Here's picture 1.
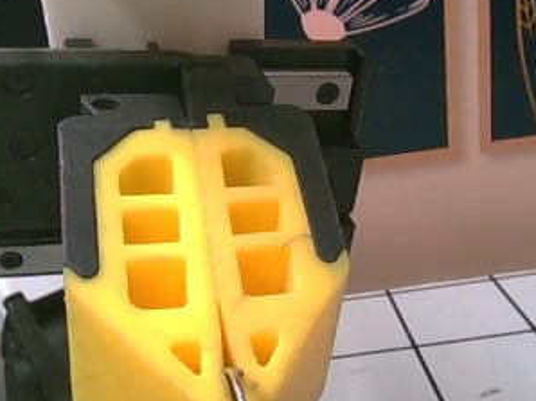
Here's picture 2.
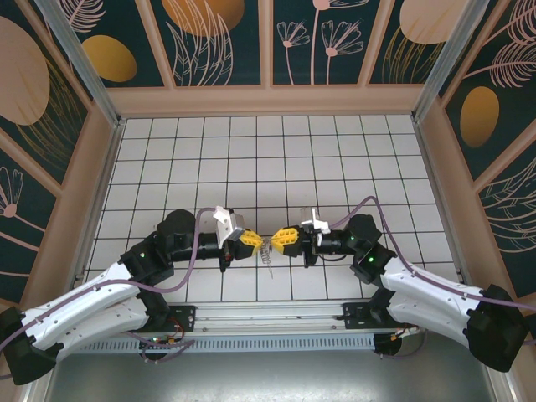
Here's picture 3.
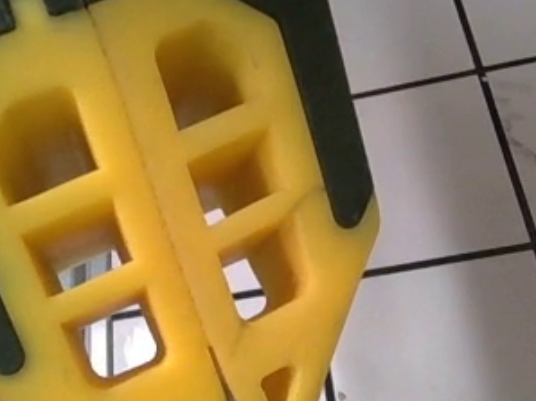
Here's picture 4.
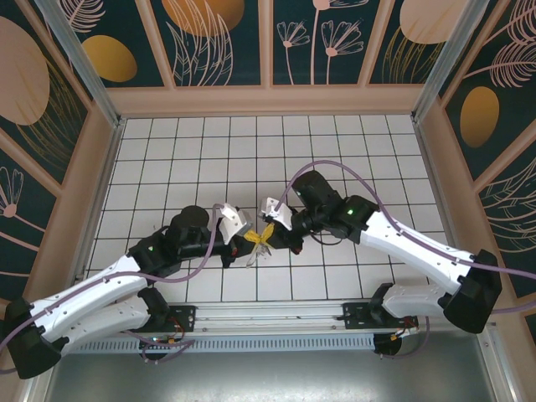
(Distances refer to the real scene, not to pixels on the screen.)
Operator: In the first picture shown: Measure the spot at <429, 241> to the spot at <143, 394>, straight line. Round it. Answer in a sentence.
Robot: They're about 26 in apart.
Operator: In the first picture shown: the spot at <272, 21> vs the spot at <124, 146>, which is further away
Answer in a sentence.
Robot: The spot at <272, 21> is further away.
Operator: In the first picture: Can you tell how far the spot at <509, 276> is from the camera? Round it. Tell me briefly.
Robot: Maybe 27 in.
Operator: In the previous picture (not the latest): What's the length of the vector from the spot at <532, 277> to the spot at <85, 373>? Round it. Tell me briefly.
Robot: roughly 11 in
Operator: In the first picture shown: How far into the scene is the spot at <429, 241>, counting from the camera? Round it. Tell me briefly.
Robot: Somewhere near 30 in.
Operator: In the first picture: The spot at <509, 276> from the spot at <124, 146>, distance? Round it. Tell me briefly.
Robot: Just about 24 in.
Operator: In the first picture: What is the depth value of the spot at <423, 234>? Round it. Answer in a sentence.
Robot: The spot at <423, 234> sits about 30 in away.
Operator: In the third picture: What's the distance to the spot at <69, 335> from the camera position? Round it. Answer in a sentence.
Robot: The depth is 3 in.
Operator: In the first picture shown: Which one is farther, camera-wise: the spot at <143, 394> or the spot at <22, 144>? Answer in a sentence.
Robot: The more distant is the spot at <22, 144>.
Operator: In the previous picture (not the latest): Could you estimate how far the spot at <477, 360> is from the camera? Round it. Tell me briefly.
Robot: Looks like 12 in.
